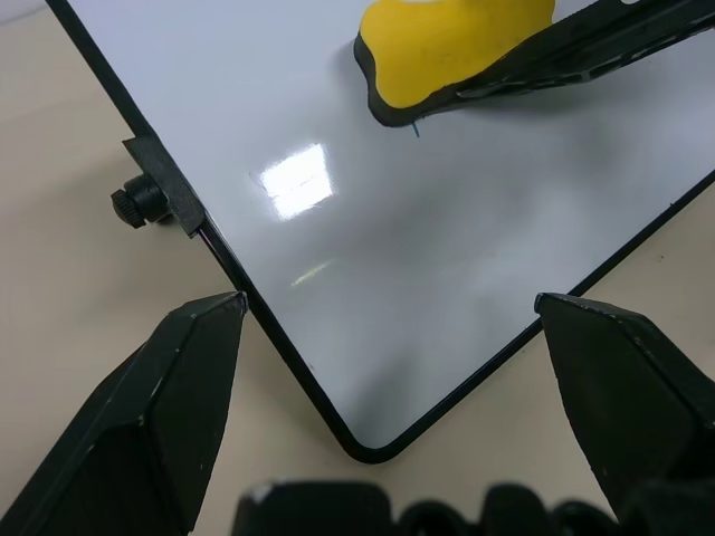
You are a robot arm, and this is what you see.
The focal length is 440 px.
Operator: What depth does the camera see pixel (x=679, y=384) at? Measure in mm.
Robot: 63
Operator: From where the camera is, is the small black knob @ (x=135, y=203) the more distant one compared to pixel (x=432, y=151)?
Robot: no
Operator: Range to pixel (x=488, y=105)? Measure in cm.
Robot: 17.1
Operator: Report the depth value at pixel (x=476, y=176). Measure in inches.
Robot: 6.6
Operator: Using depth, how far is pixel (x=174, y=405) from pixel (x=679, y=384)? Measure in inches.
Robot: 2.9
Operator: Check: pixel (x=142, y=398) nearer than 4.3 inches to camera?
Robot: yes
